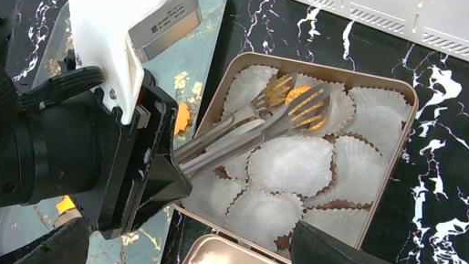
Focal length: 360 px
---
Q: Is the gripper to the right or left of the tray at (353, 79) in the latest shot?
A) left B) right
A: A) left
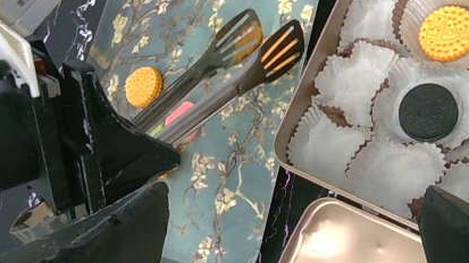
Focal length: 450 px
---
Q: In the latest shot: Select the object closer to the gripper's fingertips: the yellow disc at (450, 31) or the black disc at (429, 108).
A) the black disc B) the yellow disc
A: A) the black disc
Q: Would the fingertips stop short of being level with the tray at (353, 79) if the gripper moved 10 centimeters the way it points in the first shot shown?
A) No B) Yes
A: B) Yes
